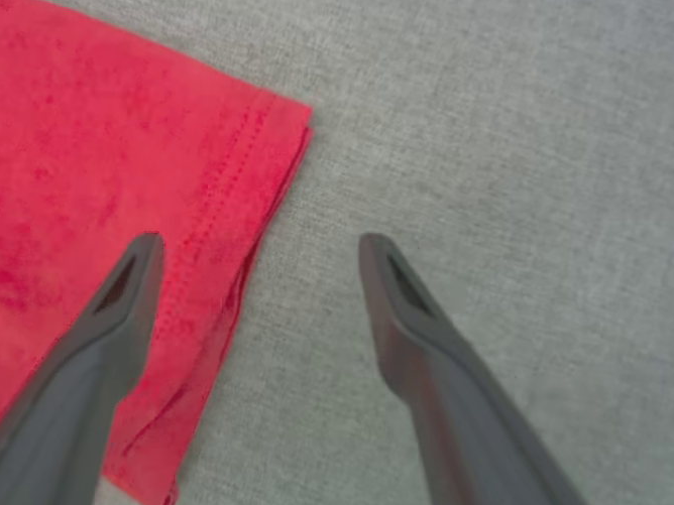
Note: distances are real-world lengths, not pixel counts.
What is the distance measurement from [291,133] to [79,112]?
0.213ft

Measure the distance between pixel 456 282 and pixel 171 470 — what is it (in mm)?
103

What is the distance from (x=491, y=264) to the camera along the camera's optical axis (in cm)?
15.8

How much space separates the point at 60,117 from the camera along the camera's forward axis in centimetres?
13.6

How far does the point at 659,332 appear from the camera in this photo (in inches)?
6.53

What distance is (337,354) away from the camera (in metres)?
0.15

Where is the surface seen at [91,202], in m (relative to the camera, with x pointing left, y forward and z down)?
(0.074, 0.139, -0.015)

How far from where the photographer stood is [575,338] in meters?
0.16

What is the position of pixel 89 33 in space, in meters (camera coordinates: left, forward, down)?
(0.074, 0.134, -0.066)

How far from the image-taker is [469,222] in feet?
0.52

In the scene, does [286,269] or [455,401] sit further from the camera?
[286,269]

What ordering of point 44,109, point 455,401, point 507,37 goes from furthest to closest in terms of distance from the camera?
point 507,37 → point 44,109 → point 455,401

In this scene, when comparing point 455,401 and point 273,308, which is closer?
point 455,401

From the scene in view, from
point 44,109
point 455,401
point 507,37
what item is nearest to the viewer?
point 455,401

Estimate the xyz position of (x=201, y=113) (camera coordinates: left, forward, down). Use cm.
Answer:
(4.0, 14.1, -4.2)

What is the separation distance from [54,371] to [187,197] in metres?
0.08

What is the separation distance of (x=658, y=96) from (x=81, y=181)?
7.07 inches

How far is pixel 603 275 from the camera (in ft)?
0.54

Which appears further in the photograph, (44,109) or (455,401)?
(44,109)

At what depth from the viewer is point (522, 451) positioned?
0.07 metres

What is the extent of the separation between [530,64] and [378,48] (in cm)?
4.7

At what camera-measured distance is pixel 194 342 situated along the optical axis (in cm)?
14.4

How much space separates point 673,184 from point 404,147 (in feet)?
0.27
